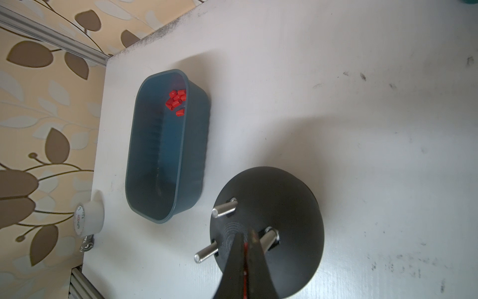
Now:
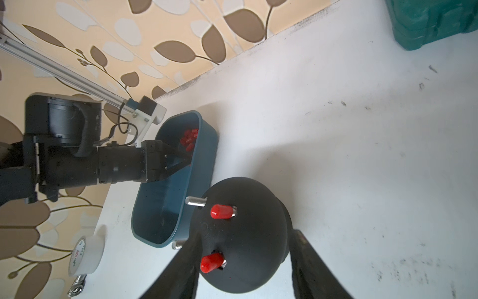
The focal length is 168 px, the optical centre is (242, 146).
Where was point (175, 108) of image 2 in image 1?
[154, 61]
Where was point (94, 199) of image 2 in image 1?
[83, 164]
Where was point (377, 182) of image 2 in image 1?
[388, 177]
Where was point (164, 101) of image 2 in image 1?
[138, 52]
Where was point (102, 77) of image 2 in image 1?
[50, 17]
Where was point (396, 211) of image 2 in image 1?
[403, 209]
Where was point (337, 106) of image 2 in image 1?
[355, 79]
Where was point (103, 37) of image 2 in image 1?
out of view
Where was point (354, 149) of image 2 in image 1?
[367, 137]
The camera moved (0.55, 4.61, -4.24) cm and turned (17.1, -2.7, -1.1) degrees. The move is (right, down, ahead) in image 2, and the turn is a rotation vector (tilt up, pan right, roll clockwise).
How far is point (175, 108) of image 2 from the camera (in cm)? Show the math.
In image 1: (154, 61)
Lens distortion: small, but non-square pixels can throw off triangulation
Depth: about 55.9 cm
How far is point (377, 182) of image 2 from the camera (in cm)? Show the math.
In image 1: (388, 177)
Lens distortion: small
Without the rotation = (388, 177) rotated by (-17.1, 2.7, 1.1) degrees = (420, 240)
Parallax in y = 240 - 182 = 58 px
Pixels from centre = 240 - 146 = 94 px
Depth = (focal length * move down - pixels from centre * move ahead) / parallax = (168 * 4.61 - 94 * (-4.24)) / 58 = (774.48 - (-398.56)) / 58 = 1173.04 / 58 = 20.2 cm
